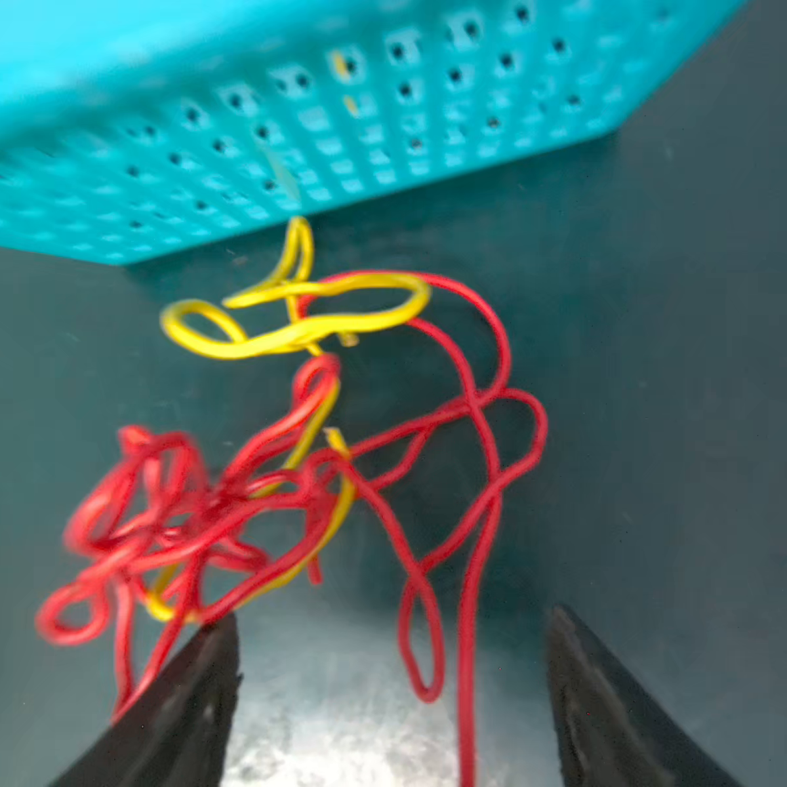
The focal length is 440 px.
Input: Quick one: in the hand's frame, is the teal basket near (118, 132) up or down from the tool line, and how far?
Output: 8.9 centimetres up.
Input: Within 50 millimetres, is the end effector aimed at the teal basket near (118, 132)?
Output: No.
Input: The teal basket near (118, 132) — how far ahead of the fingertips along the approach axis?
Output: 3.2 centimetres.
